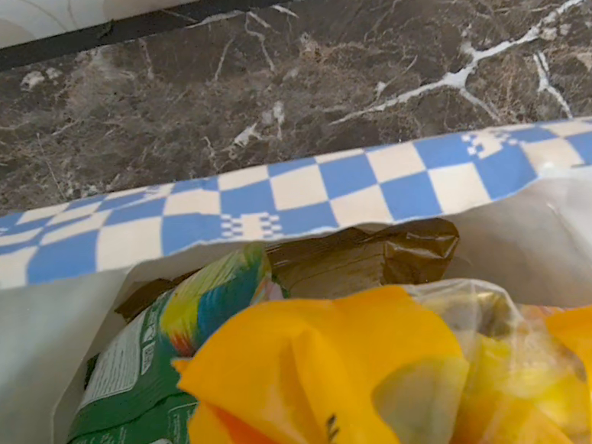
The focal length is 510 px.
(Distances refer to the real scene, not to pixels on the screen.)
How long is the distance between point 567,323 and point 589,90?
0.306 m

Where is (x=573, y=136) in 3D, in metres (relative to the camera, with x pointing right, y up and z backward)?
(0.067, 0.019, -0.114)

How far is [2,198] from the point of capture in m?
0.392

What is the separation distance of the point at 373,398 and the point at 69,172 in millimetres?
353

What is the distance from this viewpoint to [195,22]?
0.414m

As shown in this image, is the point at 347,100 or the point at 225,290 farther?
the point at 347,100

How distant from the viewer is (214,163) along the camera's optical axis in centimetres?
38.0

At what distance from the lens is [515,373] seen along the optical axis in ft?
0.343

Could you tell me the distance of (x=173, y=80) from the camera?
40.0 cm

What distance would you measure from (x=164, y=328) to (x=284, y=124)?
0.600ft

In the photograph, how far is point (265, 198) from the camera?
11.9cm

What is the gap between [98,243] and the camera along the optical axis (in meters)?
0.111

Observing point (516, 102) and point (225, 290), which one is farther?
point (516, 102)

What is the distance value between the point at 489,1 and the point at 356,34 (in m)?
0.109

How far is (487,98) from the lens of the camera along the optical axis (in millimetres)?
367

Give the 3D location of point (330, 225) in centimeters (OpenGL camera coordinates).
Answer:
(0.8, -0.1, -10.8)

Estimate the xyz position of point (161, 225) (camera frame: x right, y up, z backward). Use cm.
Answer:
(-2.7, -0.1, -11.6)

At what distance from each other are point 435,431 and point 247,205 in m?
0.061

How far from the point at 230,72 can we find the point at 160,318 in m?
0.205

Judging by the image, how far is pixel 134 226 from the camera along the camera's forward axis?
11.6cm
